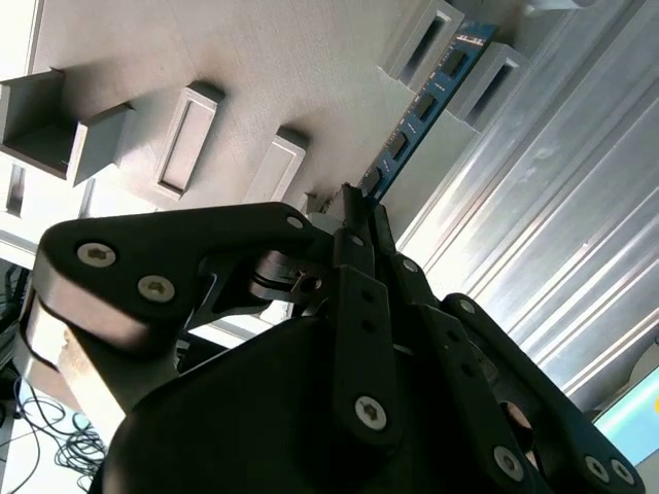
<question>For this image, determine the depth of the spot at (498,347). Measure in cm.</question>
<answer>11.0 centimetres</answer>
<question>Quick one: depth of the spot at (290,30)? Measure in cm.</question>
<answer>18.7 centimetres</answer>
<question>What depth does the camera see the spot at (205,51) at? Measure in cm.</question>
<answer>19.2 centimetres</answer>
